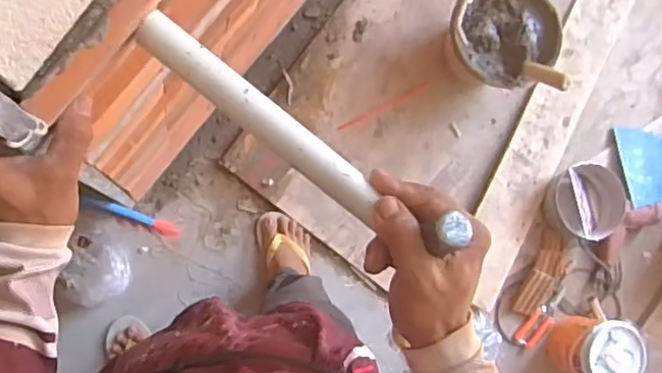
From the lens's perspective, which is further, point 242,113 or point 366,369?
point 366,369

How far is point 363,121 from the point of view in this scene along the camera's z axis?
1495 mm

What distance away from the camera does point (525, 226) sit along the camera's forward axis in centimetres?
150.8

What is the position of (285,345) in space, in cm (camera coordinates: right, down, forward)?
(-4.1, 14.2, 53.3)

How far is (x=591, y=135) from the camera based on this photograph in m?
1.62

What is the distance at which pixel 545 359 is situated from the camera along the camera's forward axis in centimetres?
151.7

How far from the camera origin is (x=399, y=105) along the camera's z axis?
4.951 feet

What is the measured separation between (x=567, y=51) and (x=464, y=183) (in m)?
0.44

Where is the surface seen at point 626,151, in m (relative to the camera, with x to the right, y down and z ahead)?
(0.746, -0.082, 1.597)

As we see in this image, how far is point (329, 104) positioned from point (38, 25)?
114.7 cm

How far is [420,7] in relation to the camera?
1521 millimetres

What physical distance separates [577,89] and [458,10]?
47.4 centimetres

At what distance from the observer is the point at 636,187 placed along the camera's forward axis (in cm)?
156.7

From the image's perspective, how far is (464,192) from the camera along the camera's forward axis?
1511mm

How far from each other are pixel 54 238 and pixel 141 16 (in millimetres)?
161

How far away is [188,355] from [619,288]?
4.556 feet

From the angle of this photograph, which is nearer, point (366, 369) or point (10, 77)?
point (10, 77)

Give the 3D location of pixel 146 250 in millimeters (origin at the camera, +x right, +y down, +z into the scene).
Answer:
(-409, 143, 1335)

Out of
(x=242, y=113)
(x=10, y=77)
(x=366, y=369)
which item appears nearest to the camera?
(x=10, y=77)

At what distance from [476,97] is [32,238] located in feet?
4.21

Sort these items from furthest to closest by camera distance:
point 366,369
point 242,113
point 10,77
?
point 366,369, point 242,113, point 10,77

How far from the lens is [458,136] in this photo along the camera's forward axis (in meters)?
1.53
